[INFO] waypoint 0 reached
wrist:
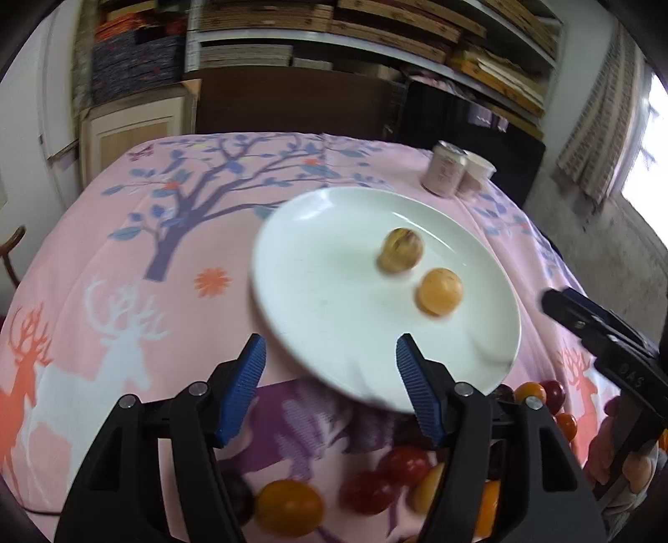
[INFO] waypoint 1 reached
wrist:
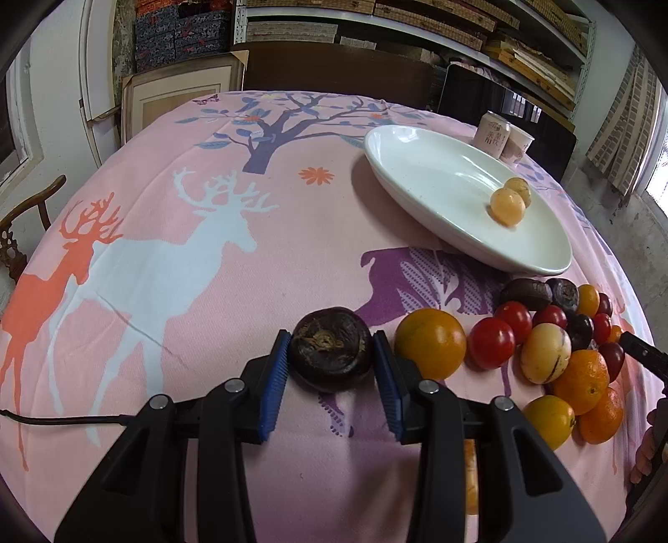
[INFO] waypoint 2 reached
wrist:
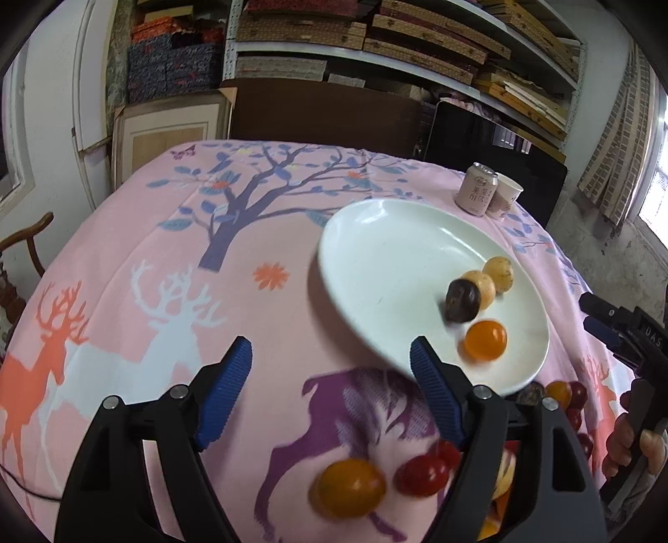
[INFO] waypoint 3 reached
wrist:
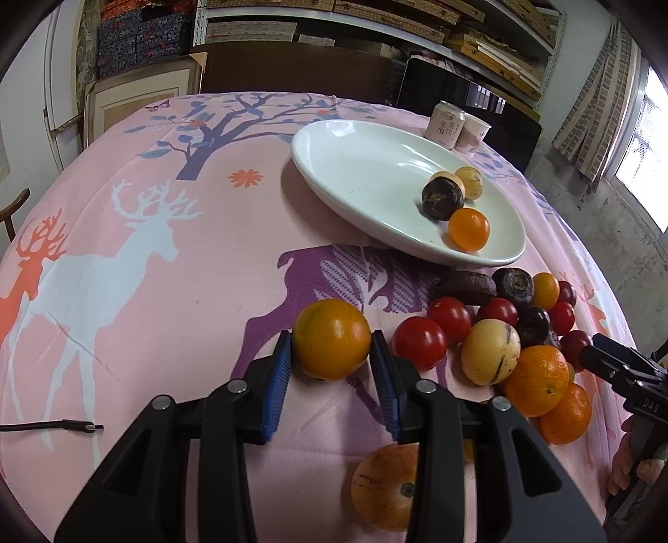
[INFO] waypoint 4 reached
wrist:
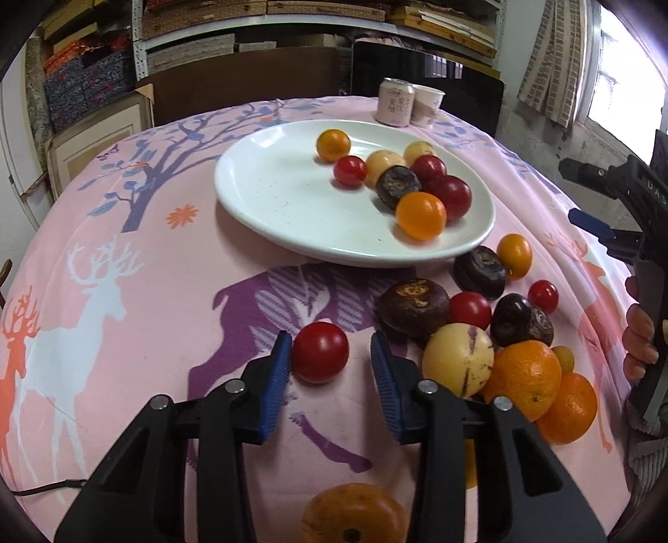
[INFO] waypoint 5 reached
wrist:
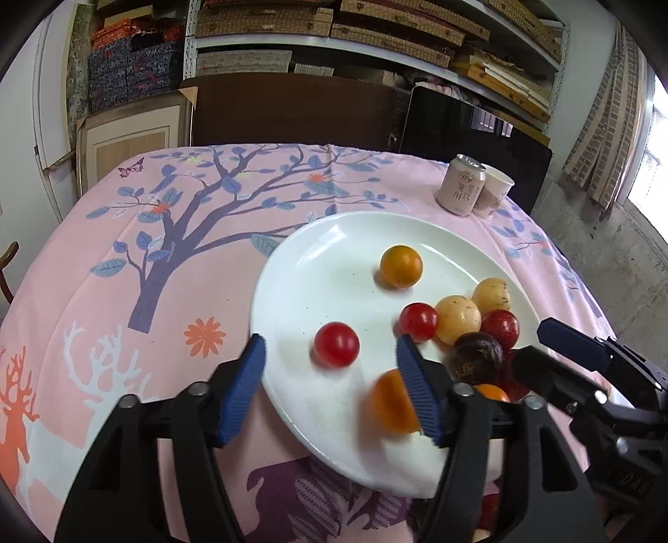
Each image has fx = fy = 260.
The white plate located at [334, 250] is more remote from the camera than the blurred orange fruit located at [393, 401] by 0.109 m.
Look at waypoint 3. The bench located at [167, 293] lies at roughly 0.133 m from the camera.
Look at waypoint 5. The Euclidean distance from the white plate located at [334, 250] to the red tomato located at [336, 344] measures 0.105 m.
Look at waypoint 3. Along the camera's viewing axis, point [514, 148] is 1.088 m out.
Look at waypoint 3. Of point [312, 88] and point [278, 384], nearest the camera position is point [278, 384].
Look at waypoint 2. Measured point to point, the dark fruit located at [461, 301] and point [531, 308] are 0.114 m apart.
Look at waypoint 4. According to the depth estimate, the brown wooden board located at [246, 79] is 0.801 m from the camera.
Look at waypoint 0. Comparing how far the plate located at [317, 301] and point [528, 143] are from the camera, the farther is point [528, 143].
